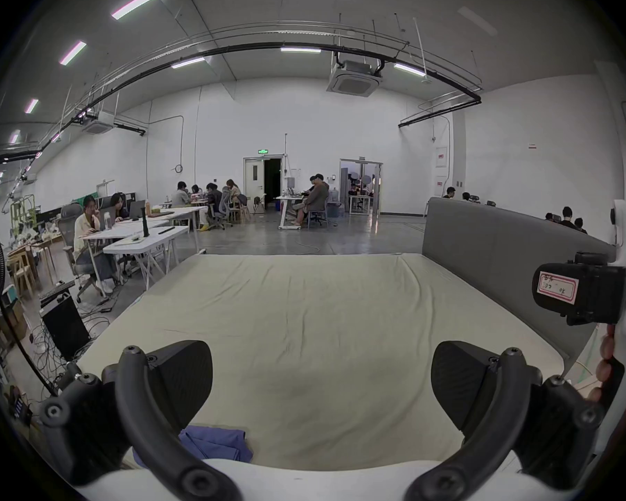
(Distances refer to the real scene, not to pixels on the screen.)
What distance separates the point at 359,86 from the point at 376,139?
3779 mm

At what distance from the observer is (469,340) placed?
22.27 inches

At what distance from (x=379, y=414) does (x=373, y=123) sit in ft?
26.98

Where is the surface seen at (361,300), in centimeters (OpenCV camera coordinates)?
(23.6, 24.2, 91.9)

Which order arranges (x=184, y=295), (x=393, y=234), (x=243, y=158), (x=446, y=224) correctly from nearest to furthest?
(x=184, y=295) < (x=446, y=224) < (x=393, y=234) < (x=243, y=158)

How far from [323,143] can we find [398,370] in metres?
7.32

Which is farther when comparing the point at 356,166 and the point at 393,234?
the point at 356,166

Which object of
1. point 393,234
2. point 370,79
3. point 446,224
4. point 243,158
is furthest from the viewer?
point 243,158

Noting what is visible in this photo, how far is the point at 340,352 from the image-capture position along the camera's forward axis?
0.61m

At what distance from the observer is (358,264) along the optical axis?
4.412ft

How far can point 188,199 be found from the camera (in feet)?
13.81

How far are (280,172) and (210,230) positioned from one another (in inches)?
139.42

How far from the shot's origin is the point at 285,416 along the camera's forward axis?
38.2cm

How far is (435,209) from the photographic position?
1.34m

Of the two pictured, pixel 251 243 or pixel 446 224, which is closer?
pixel 446 224

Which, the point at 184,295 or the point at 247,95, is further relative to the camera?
the point at 247,95

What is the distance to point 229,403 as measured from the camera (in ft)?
1.31

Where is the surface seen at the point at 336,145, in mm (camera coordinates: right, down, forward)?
(855, -3855, 6519)

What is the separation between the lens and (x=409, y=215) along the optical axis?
24.861 ft

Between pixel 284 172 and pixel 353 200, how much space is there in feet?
9.40

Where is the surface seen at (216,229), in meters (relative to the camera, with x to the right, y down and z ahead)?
(-2.507, -0.535, 4.715)

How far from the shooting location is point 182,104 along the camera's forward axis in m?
5.21

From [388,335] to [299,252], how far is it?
8.600ft
